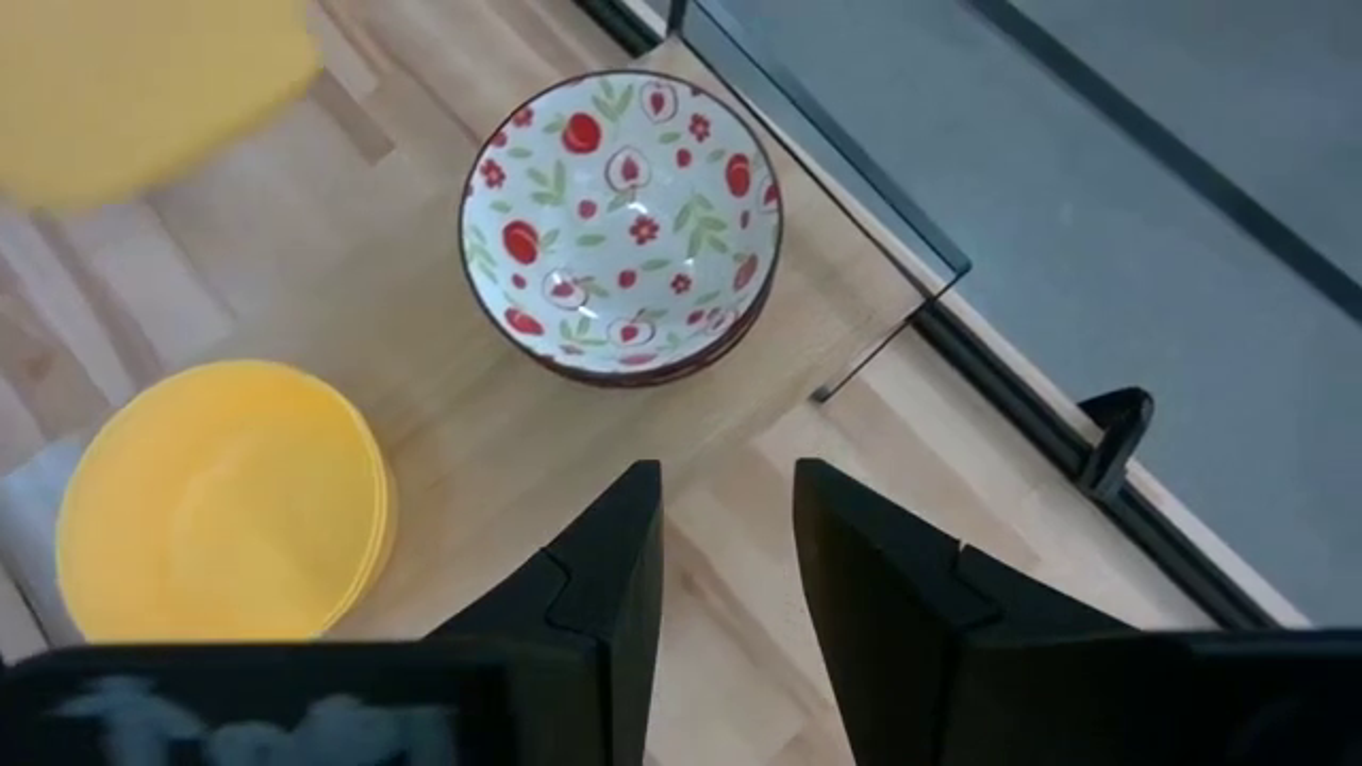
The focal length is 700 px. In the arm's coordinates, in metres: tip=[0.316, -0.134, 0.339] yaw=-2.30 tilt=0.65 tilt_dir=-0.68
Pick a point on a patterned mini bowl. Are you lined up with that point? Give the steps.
Patterned mini bowl: pixel (622, 192)
Where the gripper would land if lowered vertically: (717, 566)
Gap right in the image ≈ -0.041 m
Gap up in the image ≈ 0.151 m
Image right, in the arm's axes = (cos(yaw), sin(yaw)) = (cos(-2.30), sin(-2.30)) = (-0.666, -0.746)
Image up, in the arm's axes = (-sin(yaw), cos(yaw)) = (0.746, -0.666)
Move = gap right · image right + gap up · image up = -0.041 · (-0.666, -0.746) + 0.151 · (0.746, -0.666) = (0.140, -0.070) m
Target = tip + move = (0.316, -0.134) + (0.140, -0.070) = (0.456, -0.204) m
Length of the move = √(0.140² + (-0.070)²) = 0.157 m
Lined up (within 0.02 m)? 0.157 ≥ 0.02, so no
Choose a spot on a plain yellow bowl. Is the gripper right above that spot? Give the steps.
Plain yellow bowl: pixel (224, 528)
Where the gripper would land if lowered vertically: (717, 566)
Gap right in the image ≈ -0.208 m
Gap up in the image ≈ 0.010 m
Image right, in the arm's axes = (cos(yaw), sin(yaw)) = (cos(-2.30), sin(-2.30)) = (-0.666, -0.746)
Image up, in the arm's axes = (-sin(yaw), cos(yaw)) = (0.746, -0.666)
Move = gap right · image right + gap up · image up = -0.208 · (-0.666, -0.746) + 0.010 · (0.746, -0.666) = (0.146, 0.149) m
Target = tip + move = (0.316, -0.134) + (0.146, 0.149) = (0.462, 0.015) m
Length of the move = √(0.146² + 0.149²) = 0.209 m
Lined up (within 0.02 m)? 0.209 ≥ 0.02, so no
